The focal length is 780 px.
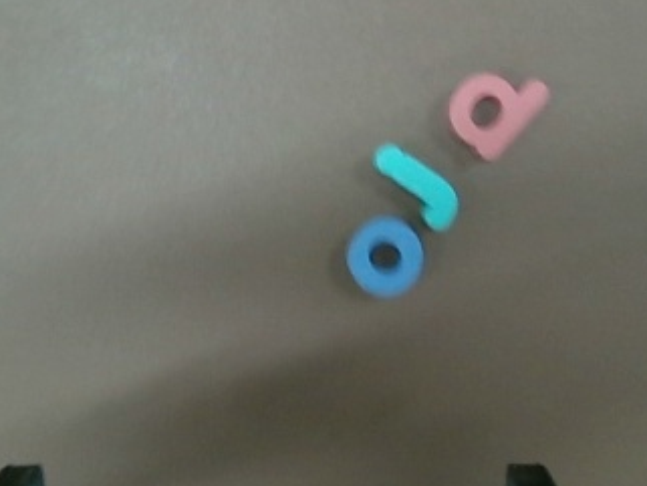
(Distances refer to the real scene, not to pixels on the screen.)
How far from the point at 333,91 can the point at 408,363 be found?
96 mm

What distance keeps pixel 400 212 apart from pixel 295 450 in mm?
88

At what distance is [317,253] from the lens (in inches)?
10.38

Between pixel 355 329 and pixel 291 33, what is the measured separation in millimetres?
102

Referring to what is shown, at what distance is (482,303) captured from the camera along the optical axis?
27.2cm

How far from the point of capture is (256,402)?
0.874 ft

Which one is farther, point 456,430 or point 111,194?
point 456,430

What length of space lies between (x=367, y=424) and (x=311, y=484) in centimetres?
2.8

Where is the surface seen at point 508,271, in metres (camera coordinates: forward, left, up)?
(0.272, -0.064, -0.009)

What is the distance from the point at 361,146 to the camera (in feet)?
0.859

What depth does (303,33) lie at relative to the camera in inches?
10.06

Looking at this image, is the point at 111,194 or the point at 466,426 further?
the point at 466,426

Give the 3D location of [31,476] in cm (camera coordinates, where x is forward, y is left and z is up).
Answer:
(15.0, 5.5, -4.4)

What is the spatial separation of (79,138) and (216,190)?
0.047 meters

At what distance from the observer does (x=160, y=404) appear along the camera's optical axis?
26.2 cm

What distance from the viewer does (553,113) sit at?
0.269 metres

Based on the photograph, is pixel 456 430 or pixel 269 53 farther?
pixel 456 430

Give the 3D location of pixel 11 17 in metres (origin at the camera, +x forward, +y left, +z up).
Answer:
(0.244, 0.099, 0.072)

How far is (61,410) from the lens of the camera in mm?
259

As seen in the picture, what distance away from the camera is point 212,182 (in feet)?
0.844

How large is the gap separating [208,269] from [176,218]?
20mm
